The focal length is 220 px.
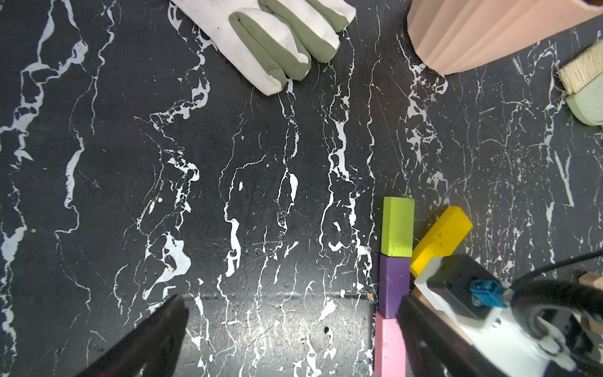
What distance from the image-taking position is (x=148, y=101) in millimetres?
201

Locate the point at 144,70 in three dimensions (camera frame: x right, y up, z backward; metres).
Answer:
(-0.150, 0.106, -0.201)

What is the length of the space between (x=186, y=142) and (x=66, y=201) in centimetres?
11.0

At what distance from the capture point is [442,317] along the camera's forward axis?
16.8 cm

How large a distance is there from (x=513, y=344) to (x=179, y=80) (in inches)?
13.27

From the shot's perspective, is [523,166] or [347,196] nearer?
[347,196]

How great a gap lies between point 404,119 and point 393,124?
1.8cm

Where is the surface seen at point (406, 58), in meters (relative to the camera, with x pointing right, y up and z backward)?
(0.130, 0.150, -0.269)

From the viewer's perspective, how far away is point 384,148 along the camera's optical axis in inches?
10.13

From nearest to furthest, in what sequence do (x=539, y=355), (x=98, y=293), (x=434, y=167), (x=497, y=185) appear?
(x=539, y=355)
(x=98, y=293)
(x=434, y=167)
(x=497, y=185)

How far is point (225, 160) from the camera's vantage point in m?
0.216

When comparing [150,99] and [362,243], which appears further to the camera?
[362,243]

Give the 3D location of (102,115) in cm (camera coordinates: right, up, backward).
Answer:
(-18.2, 6.2, -19.2)

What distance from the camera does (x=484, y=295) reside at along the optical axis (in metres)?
0.146

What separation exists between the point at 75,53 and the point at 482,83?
45.9 cm

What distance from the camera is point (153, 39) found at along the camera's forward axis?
20.4 centimetres

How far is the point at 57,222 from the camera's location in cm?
18.2

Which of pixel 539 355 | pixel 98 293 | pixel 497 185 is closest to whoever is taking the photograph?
pixel 539 355

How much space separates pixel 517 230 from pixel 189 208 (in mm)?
410

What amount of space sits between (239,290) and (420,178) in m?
0.238

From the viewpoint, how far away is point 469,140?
0.286 meters

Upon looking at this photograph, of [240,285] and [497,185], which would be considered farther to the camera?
[497,185]

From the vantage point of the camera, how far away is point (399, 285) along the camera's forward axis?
0.239 m
